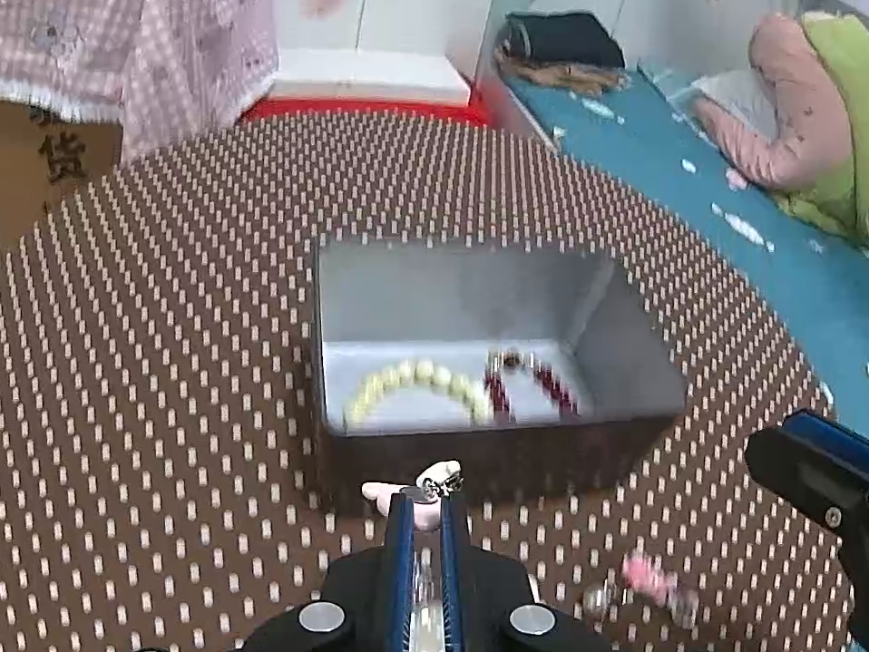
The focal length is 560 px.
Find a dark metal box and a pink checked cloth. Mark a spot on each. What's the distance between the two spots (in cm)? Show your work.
Dark metal box: pixel (390, 304), depth ≈ 26.6 cm
Pink checked cloth: pixel (133, 13), depth ≈ 64.3 cm
Gap in the image plane ≈ 67.7 cm
Depth gap = 64.3 − 26.6 = 37.7 cm
Distance = √(gap in the image plane² + depth gap²) = √(67.7² + 37.7²) = 77.5 cm
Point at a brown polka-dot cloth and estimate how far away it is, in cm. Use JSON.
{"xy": [112, 455], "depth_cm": 22.4}
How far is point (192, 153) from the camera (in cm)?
38.9
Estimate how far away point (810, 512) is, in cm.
12.3
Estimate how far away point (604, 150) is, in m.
1.182
